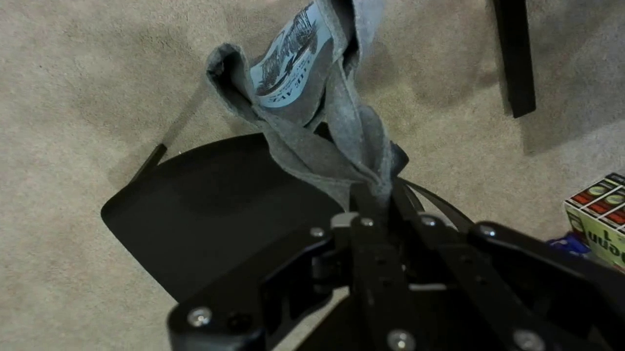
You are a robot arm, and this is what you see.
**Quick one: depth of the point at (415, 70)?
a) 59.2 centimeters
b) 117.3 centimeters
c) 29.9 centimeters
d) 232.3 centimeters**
b)

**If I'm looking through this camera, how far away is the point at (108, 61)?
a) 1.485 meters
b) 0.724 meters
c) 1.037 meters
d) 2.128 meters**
c)

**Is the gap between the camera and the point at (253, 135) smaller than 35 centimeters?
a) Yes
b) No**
b)

